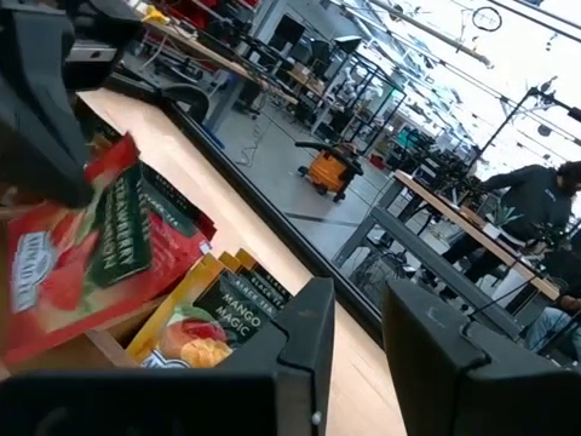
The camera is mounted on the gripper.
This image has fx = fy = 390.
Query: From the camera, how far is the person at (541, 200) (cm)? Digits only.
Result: 240.1
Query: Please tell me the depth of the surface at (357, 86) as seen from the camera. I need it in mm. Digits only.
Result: 4404
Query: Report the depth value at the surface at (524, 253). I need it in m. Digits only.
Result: 2.447
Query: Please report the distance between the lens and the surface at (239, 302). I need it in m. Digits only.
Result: 0.205
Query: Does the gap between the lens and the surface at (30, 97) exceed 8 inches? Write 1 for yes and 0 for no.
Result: 0
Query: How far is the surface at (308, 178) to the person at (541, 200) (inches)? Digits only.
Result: 92.2
